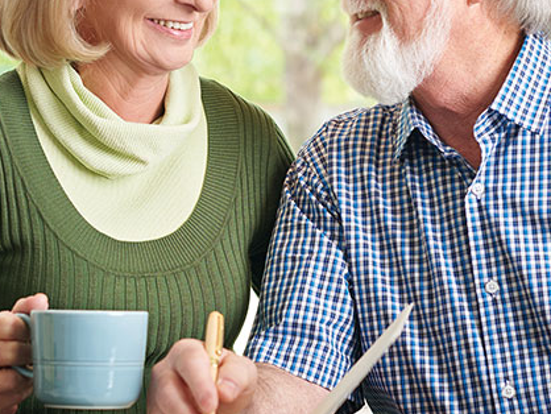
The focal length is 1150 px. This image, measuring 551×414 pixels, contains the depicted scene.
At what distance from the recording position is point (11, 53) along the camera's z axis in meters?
1.87

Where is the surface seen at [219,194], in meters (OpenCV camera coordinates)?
(-0.09, -0.02, 1.85)

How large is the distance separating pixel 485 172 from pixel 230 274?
0.43 meters

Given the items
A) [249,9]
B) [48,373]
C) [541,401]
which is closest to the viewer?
[48,373]

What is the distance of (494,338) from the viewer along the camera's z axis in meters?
1.65

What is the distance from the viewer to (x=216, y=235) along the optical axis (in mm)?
1821

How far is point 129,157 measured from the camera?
1.80 meters

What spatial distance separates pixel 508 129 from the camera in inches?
67.0

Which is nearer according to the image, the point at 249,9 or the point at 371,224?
the point at 371,224

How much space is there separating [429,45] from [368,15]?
0.49 ft

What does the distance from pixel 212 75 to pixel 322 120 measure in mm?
281

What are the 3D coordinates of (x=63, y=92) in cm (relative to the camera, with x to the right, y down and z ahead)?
(-33, -18, 178)

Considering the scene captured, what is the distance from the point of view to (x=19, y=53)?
6.05 feet

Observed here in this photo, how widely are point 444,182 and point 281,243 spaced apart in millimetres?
266

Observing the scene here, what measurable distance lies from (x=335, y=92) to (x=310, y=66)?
3.4 inches

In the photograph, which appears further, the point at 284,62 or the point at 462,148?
the point at 284,62

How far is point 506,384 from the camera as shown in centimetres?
165

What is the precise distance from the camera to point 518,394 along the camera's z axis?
1641 mm

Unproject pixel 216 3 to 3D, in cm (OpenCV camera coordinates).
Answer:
(-10, -34, 190)

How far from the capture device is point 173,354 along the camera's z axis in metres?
1.28

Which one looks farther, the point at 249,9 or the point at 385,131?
the point at 249,9

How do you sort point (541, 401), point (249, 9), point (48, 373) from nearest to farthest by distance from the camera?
point (48, 373)
point (541, 401)
point (249, 9)

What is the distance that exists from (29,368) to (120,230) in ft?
1.59
